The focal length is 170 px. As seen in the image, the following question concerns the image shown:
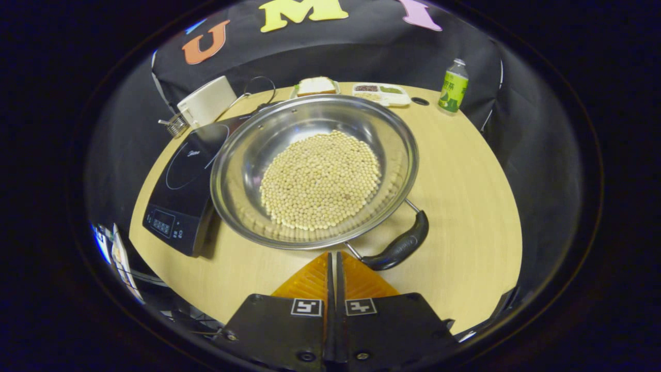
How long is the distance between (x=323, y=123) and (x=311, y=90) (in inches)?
9.47

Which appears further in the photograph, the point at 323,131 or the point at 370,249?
the point at 323,131

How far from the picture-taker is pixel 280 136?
25.6cm

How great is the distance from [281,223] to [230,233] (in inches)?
4.03

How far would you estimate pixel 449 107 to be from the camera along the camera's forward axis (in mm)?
312

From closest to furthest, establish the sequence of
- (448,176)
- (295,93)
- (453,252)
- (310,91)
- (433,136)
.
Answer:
1. (453,252)
2. (448,176)
3. (433,136)
4. (310,91)
5. (295,93)

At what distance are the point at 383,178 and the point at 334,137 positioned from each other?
0.368 ft

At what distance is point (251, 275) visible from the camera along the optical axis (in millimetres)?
179

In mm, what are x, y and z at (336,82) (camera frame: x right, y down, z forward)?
(15, -414, 455)

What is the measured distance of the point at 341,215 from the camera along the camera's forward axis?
19.4 centimetres

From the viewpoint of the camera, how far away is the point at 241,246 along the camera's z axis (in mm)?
204

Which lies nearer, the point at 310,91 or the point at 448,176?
the point at 448,176

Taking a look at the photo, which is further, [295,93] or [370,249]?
[295,93]

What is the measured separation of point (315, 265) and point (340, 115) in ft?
0.788

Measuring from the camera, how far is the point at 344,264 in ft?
0.390

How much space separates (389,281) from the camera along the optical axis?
0.540 ft

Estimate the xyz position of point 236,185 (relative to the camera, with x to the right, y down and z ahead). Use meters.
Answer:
(-0.130, -0.007, 0.200)

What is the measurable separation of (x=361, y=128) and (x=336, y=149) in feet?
0.174

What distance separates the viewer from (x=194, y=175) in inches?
8.90

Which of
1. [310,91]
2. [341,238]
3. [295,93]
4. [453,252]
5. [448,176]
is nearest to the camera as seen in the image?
[341,238]

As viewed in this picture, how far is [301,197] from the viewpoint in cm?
21.5

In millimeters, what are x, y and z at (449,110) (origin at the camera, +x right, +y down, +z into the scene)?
(324, -249, 322)

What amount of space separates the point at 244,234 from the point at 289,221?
7.0 cm
